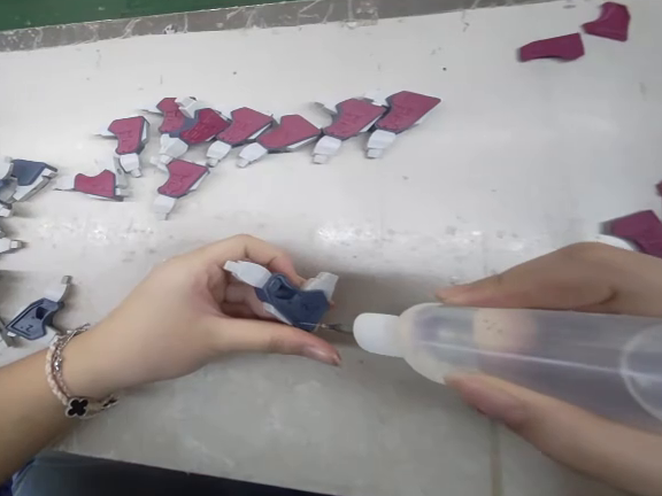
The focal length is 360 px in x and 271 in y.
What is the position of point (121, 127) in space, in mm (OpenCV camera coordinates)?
(-136, -110, 214)

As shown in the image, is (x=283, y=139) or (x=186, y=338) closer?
(x=186, y=338)

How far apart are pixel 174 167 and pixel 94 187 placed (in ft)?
0.202

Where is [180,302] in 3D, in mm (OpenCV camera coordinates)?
(-72, 39, 183)

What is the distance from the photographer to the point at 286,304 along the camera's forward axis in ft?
0.691

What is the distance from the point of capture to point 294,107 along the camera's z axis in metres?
0.260

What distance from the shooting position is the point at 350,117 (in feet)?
0.819

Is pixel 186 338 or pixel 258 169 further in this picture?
pixel 258 169

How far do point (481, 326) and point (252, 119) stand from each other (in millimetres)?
183

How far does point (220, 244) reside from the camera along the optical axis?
0.198 m

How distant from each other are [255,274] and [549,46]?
11.01 inches

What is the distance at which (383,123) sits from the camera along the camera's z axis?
0.861ft

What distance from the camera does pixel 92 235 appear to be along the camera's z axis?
8.98 inches

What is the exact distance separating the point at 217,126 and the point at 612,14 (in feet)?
0.875

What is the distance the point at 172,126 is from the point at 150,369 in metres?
0.200

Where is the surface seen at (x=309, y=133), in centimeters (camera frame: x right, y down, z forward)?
(-0.9, -9.9, 24.6)

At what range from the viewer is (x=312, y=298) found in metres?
0.214

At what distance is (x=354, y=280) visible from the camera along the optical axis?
0.271m

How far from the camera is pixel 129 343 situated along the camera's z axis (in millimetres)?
174

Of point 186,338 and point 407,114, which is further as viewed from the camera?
point 407,114

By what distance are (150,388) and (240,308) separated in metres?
0.098
